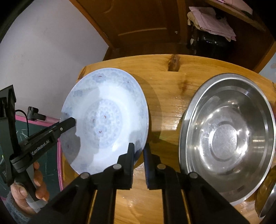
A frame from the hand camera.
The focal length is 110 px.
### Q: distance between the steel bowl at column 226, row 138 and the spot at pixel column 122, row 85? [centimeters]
Approximately 16.6cm.

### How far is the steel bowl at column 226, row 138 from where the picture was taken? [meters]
0.102m or so.

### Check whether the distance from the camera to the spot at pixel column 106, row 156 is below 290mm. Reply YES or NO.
YES.

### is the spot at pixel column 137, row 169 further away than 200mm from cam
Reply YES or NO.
NO.

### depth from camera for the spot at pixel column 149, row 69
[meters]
I'd estimate 0.162m.

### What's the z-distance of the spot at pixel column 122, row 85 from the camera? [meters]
It's about 0.151m away.

